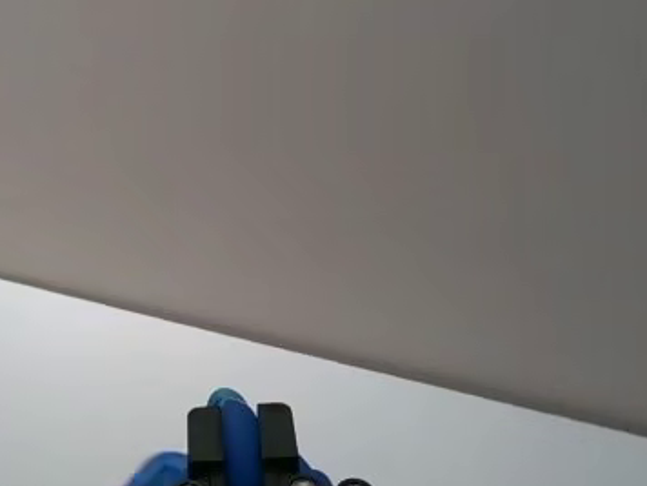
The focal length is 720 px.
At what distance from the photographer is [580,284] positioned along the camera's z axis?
446 mm

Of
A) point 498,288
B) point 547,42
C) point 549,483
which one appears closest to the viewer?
point 547,42

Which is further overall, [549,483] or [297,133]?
[297,133]

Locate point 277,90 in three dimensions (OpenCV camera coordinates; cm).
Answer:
(-3.1, -9.9, 46.3)

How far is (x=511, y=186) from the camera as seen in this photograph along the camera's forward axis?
1.426ft

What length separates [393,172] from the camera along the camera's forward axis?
45.9 cm

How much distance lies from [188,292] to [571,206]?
0.30 meters

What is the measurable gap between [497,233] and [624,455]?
0.496 ft

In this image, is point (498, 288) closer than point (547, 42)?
No

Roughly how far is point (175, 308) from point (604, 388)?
1.048 ft

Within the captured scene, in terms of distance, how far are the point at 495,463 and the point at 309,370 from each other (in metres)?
0.14

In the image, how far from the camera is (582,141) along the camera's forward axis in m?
0.41

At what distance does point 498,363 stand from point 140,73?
12.40 inches

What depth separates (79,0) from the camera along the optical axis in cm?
48.8

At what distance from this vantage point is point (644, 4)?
0.37 m

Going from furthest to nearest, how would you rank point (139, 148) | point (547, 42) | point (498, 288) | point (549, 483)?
point (139, 148)
point (498, 288)
point (549, 483)
point (547, 42)

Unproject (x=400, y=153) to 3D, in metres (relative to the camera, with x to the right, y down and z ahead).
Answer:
(0.046, -0.055, 0.451)

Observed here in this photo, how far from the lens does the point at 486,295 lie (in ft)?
1.56

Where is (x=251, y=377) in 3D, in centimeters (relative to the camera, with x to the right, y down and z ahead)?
(-5.3, 9.8, 52.2)

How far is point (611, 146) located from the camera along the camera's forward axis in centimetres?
40.3

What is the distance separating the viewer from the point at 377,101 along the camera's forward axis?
0.44 meters

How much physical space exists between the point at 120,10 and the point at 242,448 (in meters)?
0.40
